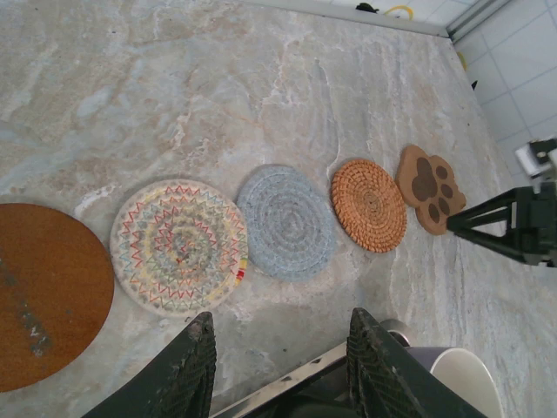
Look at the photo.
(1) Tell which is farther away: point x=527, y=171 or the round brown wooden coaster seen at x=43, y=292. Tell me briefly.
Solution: Point x=527, y=171 is the more distant one.
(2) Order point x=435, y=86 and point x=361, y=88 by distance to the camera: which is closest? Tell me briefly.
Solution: Point x=361, y=88 is in front.
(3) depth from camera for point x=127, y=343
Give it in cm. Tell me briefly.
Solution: It's about 23.0 centimeters away.
